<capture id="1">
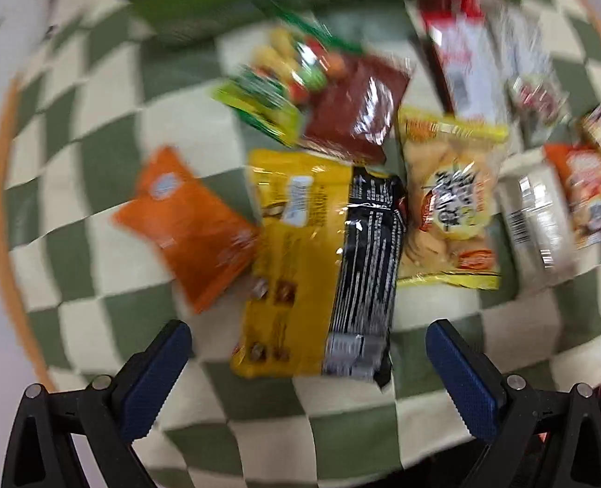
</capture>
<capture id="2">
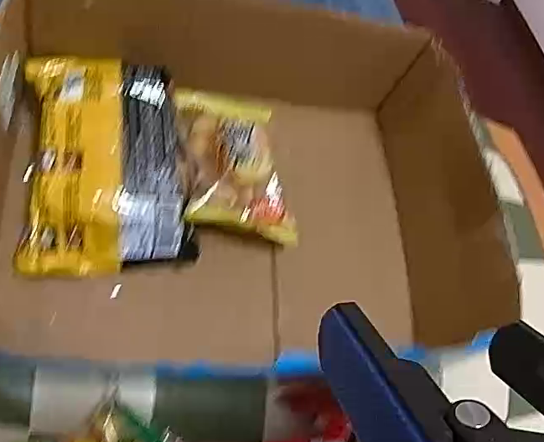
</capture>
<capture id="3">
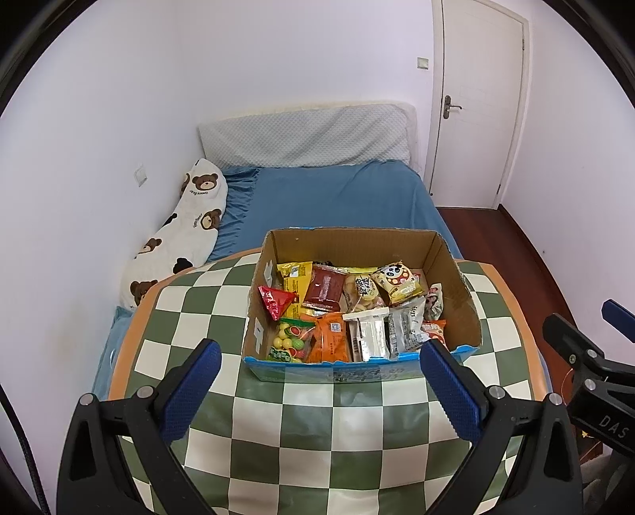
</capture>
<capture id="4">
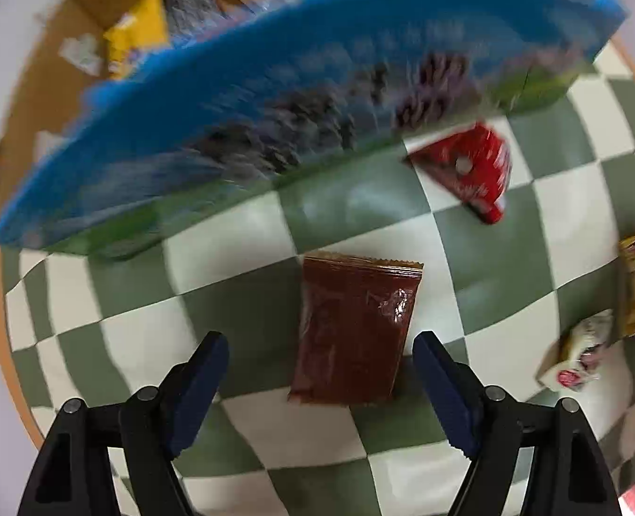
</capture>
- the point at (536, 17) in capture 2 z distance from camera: 1.830 meters.
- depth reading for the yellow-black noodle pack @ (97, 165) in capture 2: 0.294 meters.
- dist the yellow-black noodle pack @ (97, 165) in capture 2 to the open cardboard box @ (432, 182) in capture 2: 0.243 meters.
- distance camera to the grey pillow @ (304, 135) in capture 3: 1.342 meters.
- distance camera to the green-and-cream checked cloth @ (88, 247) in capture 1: 0.190 meters.
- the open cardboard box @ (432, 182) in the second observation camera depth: 0.380 meters.
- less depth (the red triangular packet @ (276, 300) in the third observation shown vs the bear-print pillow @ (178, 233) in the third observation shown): The red triangular packet.
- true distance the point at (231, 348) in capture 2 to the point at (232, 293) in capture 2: 0.036 meters.
